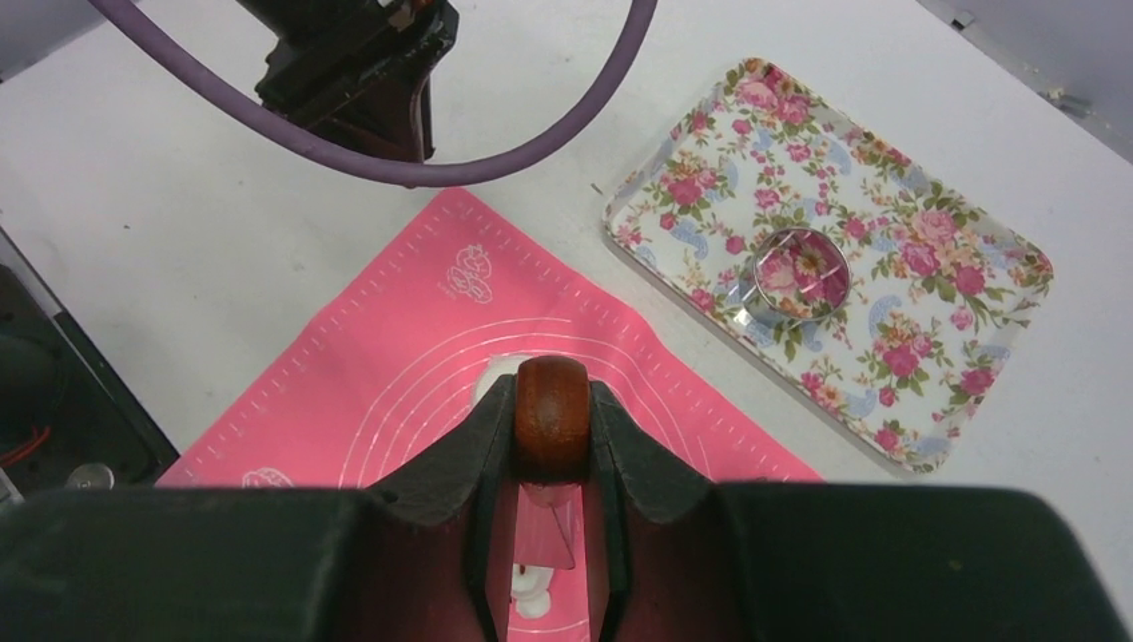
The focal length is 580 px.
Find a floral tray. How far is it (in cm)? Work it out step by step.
Position in the image: (923, 376)
Edges: (663, 143), (996, 376)
Size in the image = √((996 - 663)² + (376 - 143)²) = 406 px
Physical size ≈ 29.5 cm
Distance = focal length × physical size / size in the image = 580 × 29.5 / 406 = 42.1 cm
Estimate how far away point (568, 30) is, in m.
0.498
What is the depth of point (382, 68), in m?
0.248
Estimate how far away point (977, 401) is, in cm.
40.1
